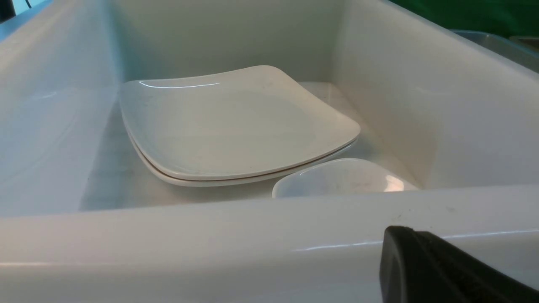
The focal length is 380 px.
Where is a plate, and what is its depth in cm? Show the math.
Location: (234, 124)
Opposite edges: (132, 136), (338, 111)
Apparent size = √((338 - 132)² + (136 - 111)²) = 208 px
Actual size ≈ 25.2 cm
Depth = focal length × actual size / apparent size = 380 × 25.2 / 208 = 46.0 cm
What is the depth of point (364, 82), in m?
0.513
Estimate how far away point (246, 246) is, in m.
0.142
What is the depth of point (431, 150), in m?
0.379
